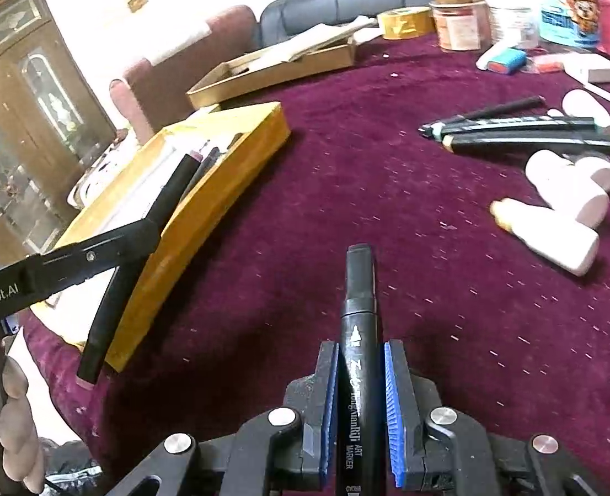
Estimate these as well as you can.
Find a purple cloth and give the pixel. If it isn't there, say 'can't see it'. (574, 362)
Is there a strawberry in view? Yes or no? No.
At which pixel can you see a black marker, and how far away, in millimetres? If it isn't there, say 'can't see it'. (359, 389), 101 mm
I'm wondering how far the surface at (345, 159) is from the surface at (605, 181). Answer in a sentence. I get 224 mm.
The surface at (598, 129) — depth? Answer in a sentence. It's about 162 mm away.
